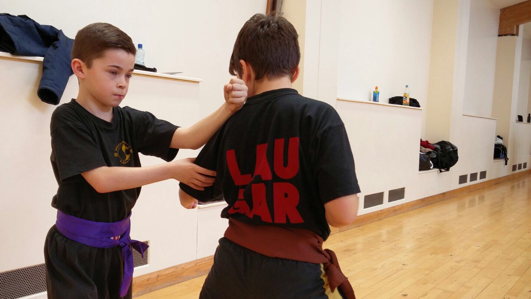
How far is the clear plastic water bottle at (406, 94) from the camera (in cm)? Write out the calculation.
Edge pixels: (407, 84), (405, 105)
Physical size ≈ 24.6 cm
Size in the image = sqrt((407 - 405)^2 + (105 - 84)^2) = 21 px
Focal length ≈ 440 px
Distance from the camera = focal length * physical size / size in the image = 440 * 24.6 / 21 = 515.4 cm
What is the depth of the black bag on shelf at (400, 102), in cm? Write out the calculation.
Edge pixels: (388, 99), (419, 103)
Physical size ≈ 36.6 cm
Size in the image = sqrt((419 - 388)^2 + (103 - 99)^2) = 31 px
Distance from the camera = focal length * physical size / size in the image = 440 * 36.6 / 31 = 519.5 cm
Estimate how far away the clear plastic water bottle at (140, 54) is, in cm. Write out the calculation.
Edge pixels: (139, 43), (140, 65)
Physical size ≈ 12.2 cm
Size in the image = sqrt((140 - 139)^2 + (65 - 43)^2) = 22 px
Distance from the camera = focal length * physical size / size in the image = 440 * 12.2 / 22 = 244.0 cm
